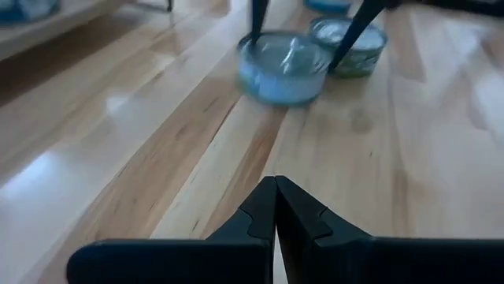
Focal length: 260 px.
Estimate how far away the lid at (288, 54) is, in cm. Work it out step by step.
True size ≈ 7.7 cm
Endpoints: (243, 51), (330, 57)
Size in pixels = √((330 − 243)² + (57 − 51)²) = 87 px
Distance from the camera = focal length × true size / size in pixels = 260 × 7.7 / 87 = 23.0 cm
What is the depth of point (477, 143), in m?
0.210
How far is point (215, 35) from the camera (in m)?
0.310
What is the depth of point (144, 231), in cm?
14.0
